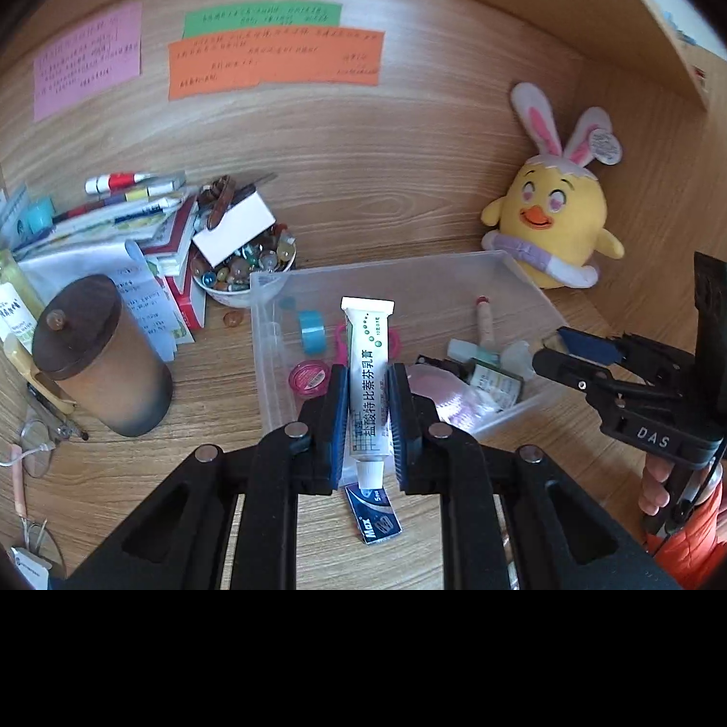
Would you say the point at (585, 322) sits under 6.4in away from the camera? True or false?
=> false
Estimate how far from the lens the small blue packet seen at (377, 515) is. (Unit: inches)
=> 6.5in or so.
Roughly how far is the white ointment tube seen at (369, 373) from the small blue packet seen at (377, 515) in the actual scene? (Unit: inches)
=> Roughly 5.2in in a straight line.
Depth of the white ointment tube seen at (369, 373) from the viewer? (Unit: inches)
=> Estimated at 4.7in.
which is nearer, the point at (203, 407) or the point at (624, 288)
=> the point at (203, 407)
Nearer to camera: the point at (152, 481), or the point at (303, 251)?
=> Looks like the point at (152, 481).
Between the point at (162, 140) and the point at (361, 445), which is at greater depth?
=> The point at (162, 140) lies farther out.
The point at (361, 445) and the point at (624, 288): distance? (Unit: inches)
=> 16.7in or so.
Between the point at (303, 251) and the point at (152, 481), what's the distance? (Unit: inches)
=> Best guess: 12.0in.
